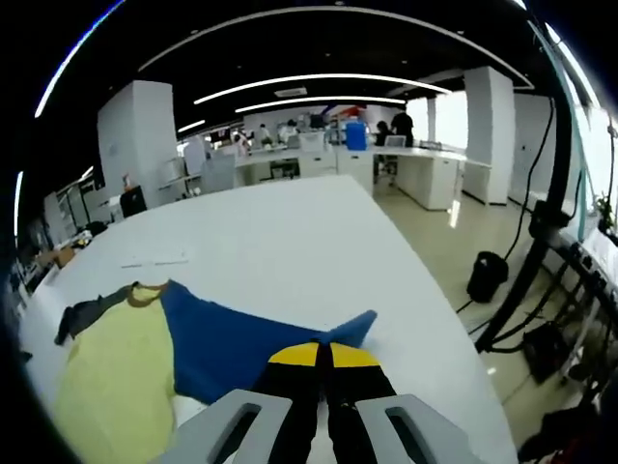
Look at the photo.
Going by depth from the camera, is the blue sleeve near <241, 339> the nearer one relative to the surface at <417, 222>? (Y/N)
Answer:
Y
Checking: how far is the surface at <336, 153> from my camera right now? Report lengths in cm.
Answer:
199.8 centimeters
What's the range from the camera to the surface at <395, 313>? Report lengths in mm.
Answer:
238 millimeters
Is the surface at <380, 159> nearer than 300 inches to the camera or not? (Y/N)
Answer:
Y
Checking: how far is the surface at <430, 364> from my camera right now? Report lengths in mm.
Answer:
169 millimeters
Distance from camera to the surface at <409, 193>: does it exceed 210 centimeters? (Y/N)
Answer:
Y
